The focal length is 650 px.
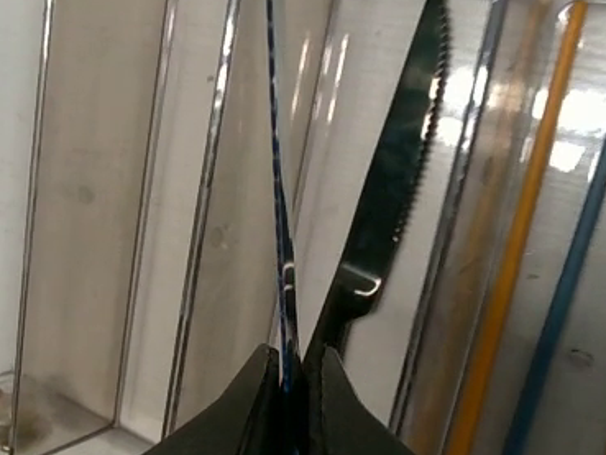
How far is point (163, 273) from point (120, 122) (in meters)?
0.073

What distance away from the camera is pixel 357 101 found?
246 millimetres

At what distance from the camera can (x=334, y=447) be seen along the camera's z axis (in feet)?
0.274

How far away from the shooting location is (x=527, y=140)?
0.708 feet

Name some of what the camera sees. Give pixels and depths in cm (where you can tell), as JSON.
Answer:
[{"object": "blue knife", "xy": [278, 181]}, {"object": "black knife", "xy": [385, 204], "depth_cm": 24.3}]

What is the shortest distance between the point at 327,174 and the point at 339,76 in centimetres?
3.7

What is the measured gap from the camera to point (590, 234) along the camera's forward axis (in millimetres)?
207

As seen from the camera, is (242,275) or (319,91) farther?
(242,275)

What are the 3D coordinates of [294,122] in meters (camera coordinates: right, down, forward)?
(-0.003, -0.041, 0.259)

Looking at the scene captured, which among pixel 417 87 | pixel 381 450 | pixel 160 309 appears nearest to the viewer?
pixel 381 450

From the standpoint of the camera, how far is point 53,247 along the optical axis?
1.099ft

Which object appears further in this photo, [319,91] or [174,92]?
[174,92]

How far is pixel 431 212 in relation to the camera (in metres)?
0.234

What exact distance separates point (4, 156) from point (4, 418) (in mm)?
136

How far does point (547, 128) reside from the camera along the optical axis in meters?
0.212

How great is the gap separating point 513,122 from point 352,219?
6.9cm

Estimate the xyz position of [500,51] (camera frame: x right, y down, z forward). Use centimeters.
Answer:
(5.1, -4.5, 16.9)

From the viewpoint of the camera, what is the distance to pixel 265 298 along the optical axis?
27.4cm
